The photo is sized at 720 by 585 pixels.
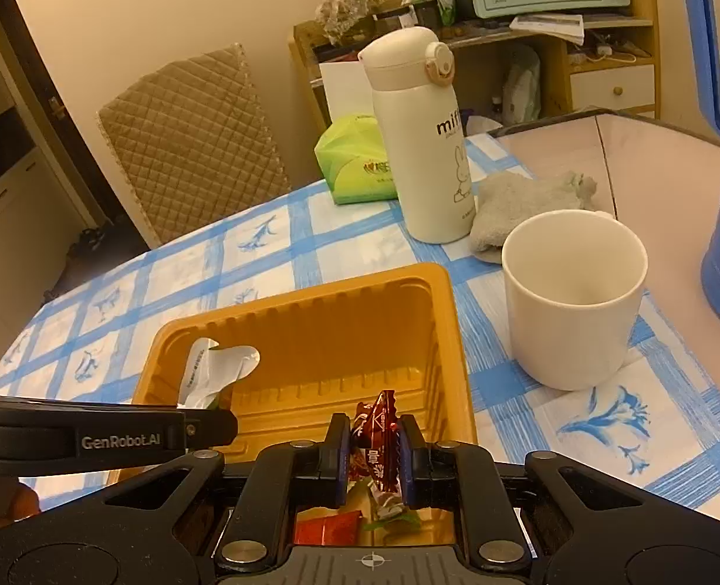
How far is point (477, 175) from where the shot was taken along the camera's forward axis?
0.456 metres

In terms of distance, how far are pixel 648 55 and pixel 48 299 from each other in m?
3.048

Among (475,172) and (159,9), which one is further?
(159,9)

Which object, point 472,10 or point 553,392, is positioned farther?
point 472,10

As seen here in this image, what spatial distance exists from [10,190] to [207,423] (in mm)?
2880

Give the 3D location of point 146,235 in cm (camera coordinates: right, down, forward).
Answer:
(-75.2, -20.9, 141.4)

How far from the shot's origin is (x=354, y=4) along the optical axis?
0.895 meters

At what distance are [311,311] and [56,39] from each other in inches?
53.85

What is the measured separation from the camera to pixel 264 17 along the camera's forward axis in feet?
3.397

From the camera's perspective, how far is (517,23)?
31.57 inches

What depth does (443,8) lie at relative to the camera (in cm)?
90.7

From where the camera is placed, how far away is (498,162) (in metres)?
0.468

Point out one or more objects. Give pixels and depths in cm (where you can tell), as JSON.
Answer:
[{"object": "green tissue pack", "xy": [350, 161], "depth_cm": 45.0}, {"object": "white mug", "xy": [572, 296]}, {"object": "white thermos", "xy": [419, 137], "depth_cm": 32.8}, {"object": "grey cloth", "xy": [519, 202], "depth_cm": 36.1}, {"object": "red candy wrapper", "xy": [375, 430], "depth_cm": 12.6}]

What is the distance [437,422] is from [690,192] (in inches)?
14.57

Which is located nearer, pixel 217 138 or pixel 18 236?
pixel 217 138

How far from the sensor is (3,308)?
1.830m

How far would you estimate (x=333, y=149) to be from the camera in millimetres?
456

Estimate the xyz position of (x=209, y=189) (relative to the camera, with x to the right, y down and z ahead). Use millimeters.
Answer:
(-408, -283, 1123)
